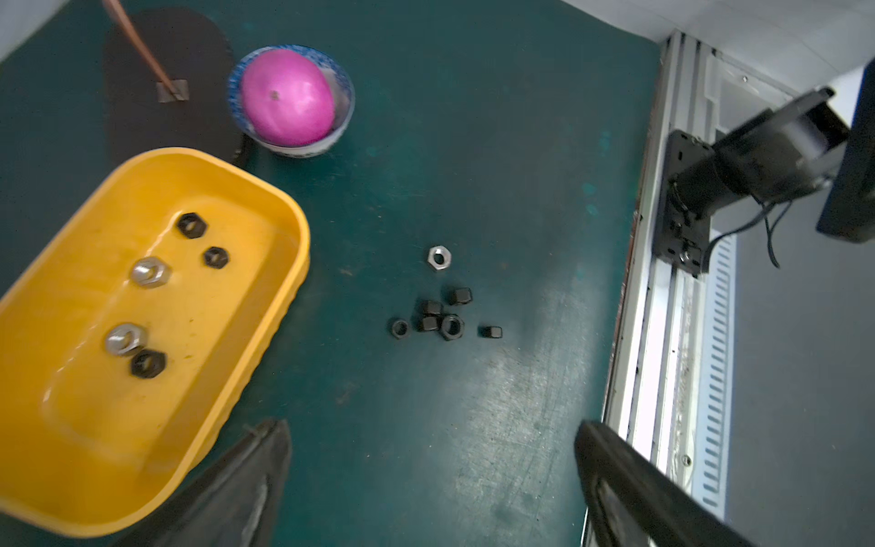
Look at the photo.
Q1. From the camera's view, which way should the gripper move to reach the small black nut located at (217, 257): right or left?
A1. left

Q2. Reading the image line by line, starting at the top like a page of text, which of the silver nut located at (150, 272) or the pink ball comes earlier?
A2. the pink ball

Q3. If you crop this photo a little at a time from the top edge, which of the pink ball or the silver nut located at (150, 272) gets cut off first?
A3. the pink ball

Q4. Panning which way, left or right, would carry the pink ball out of view before it ever reaches the centre?
A4. right

Q5. To set a cup down as far from the silver nut located at (150, 272) as possible, which side of the image should it go on, left or right?
A5. right

Q6. If you stuck a marker halfway between the pink ball and the silver nut located at (150, 272), which side of the marker would the pink ball be on, right or left?
A6. right

